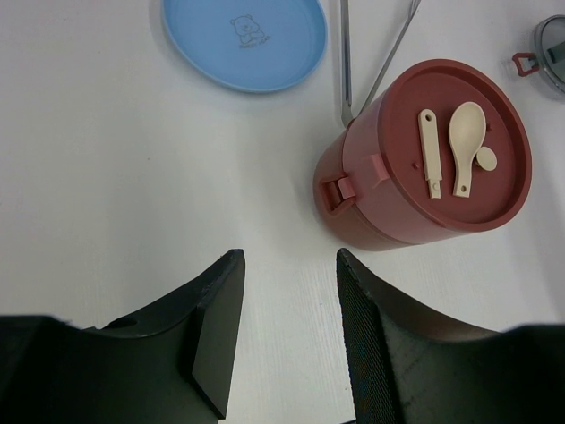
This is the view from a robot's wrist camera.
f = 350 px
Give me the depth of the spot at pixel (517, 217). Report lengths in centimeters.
49.2cm

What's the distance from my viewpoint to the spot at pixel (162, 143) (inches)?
14.8in

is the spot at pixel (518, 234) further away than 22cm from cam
Yes

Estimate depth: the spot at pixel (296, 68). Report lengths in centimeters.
43.7cm

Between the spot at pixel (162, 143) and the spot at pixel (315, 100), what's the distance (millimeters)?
195mm

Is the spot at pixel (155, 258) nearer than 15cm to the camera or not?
No

